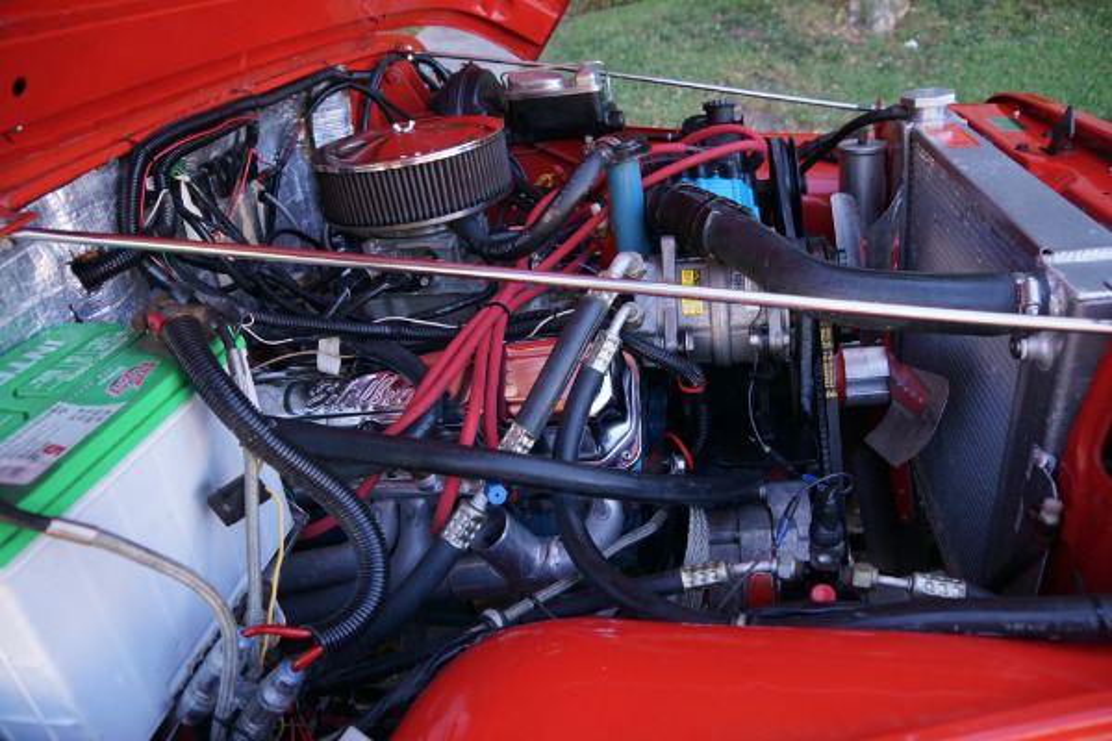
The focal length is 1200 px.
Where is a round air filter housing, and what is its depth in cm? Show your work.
Pixel: (412, 173)
Opposite edges: (319, 189), (508, 156)
Apparent size = √((508 − 319)² + (189 − 156)²) = 192 px
True size ≈ 27.2 cm
Distance = focal length × true size ÷ apparent size = 1200 × 27.2 ÷ 192 = 170.0 cm
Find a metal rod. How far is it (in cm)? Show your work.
Pixel: (660, 82)
Opposite edges: (423, 52), (868, 108)
Apparent size = √((868 − 423)² + (108 − 52)²) = 449 px
True size ≈ 85.0 cm
Distance = focal length × true size ÷ apparent size = 1200 × 85.0 ÷ 449 = 227.2 cm
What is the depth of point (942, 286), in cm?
124.9
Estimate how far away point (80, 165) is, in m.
1.508
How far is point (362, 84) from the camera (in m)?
2.079
